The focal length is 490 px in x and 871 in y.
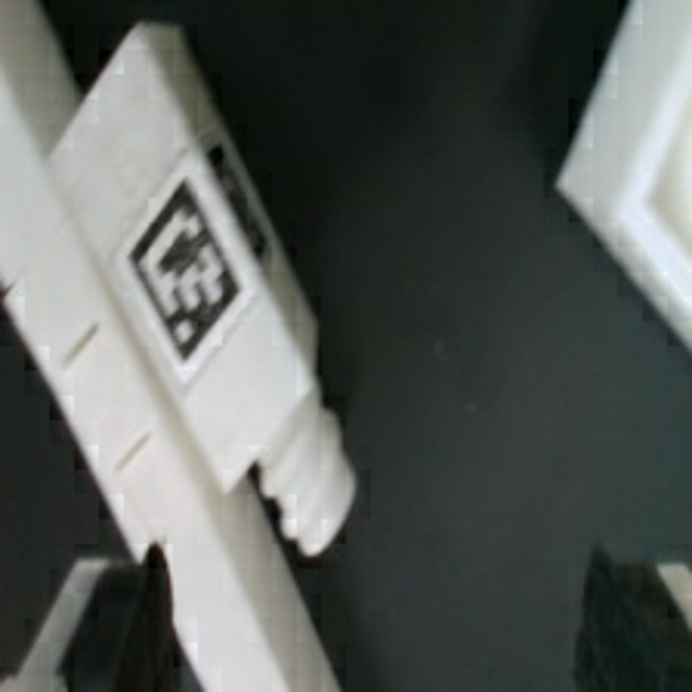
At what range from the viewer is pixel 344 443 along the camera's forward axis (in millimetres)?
161

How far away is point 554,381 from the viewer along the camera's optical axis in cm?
15.8

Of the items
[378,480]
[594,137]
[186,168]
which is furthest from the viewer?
[378,480]

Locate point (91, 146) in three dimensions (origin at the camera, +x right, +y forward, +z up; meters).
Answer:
(-0.061, 0.116, 0.026)

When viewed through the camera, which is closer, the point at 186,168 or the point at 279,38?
the point at 186,168

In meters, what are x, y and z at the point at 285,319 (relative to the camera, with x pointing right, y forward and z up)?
(-0.017, 0.126, 0.003)

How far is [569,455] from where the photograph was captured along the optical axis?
0.533 ft

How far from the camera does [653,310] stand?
0.154m

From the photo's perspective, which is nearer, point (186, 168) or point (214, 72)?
point (186, 168)

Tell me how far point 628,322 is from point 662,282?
33 mm

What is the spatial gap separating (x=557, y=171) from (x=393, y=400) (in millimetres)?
63

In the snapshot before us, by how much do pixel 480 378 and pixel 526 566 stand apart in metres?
0.043

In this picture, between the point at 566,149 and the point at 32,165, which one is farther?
the point at 566,149

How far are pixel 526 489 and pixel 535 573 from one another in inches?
0.74

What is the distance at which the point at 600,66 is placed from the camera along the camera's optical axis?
142 mm

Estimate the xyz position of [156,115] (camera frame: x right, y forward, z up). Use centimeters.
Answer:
(-4.6, 11.5, 3.0)

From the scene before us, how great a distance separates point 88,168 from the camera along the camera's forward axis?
0.382 ft

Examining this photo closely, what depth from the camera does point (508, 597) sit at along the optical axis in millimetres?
171

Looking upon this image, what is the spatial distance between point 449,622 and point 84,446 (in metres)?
0.120

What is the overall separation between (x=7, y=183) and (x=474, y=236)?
12.5 cm

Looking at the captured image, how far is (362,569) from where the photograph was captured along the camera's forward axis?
0.168 m

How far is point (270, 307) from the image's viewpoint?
12.2cm

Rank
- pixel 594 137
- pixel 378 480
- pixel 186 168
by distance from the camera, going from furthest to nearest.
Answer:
1. pixel 378 480
2. pixel 594 137
3. pixel 186 168
